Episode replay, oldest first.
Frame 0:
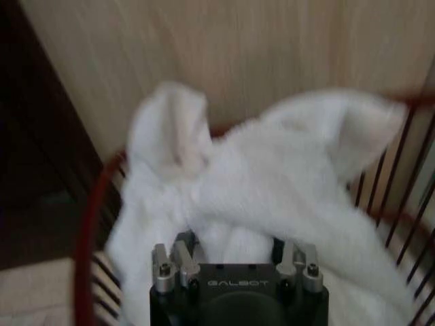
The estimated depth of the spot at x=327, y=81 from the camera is 11.7 in.
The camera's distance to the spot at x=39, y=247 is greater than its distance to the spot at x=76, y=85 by 13.7 in.
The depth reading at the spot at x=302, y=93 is 12.0 in.
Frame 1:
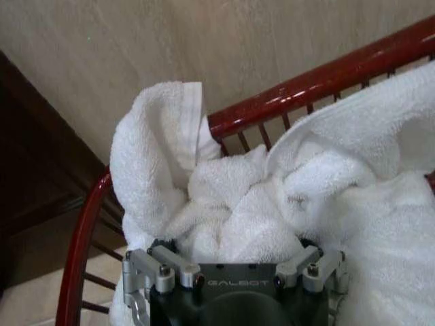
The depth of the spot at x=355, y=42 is 11.3 in.
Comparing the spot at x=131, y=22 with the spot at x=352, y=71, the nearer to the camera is the spot at x=352, y=71.
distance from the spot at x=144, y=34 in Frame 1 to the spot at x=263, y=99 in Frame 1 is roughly 7.4 in
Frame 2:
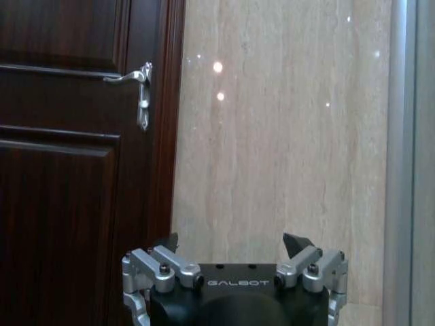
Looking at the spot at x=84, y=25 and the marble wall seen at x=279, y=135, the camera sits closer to the marble wall seen at x=279, y=135.
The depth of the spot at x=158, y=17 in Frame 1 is 10.8 in.
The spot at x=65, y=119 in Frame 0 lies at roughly 11.7 in from the camera.
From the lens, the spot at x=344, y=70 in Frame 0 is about 11.5 in away.
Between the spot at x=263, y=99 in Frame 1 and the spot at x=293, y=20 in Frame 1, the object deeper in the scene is the spot at x=293, y=20 in Frame 1.
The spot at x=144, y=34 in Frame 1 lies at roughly 11.1 in from the camera.
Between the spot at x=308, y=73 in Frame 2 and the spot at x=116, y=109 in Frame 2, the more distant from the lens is the spot at x=116, y=109 in Frame 2.
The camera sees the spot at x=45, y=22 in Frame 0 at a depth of 9.8 in.
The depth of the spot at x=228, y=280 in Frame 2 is 4.9 in.
